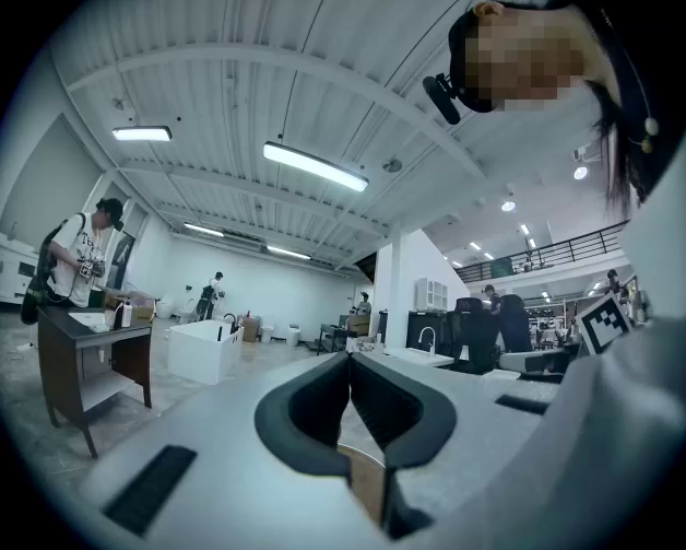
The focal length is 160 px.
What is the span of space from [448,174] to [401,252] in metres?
1.29

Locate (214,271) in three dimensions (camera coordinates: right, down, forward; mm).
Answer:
(-3551, -70, 3915)

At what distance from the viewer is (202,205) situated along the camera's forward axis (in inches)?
108.70

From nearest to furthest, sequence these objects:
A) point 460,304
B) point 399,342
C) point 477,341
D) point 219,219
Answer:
point 477,341, point 460,304, point 399,342, point 219,219

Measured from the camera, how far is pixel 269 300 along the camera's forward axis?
437.5 cm

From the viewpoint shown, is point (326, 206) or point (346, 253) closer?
point (326, 206)

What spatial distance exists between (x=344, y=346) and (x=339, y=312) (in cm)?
193.1

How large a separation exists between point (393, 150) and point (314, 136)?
2.812 ft

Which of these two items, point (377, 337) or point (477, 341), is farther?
point (377, 337)

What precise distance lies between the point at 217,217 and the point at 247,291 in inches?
81.61

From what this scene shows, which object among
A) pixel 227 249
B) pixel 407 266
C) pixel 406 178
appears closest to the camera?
pixel 406 178

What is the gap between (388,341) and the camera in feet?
7.33

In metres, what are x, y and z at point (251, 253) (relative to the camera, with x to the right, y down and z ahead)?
(-2.538, -0.599, 4.240)

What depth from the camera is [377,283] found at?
3274 millimetres

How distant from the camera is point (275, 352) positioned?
340.9 centimetres

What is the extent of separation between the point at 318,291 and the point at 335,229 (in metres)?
2.27

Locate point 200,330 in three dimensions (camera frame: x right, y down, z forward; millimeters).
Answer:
(-1881, 750, 1738)

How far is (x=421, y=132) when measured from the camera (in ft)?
3.89

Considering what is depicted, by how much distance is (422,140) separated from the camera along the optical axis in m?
1.26

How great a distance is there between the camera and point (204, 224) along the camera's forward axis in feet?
11.15

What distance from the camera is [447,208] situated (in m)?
1.81

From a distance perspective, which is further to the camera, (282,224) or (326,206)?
(282,224)

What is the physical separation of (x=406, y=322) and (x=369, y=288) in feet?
10.53
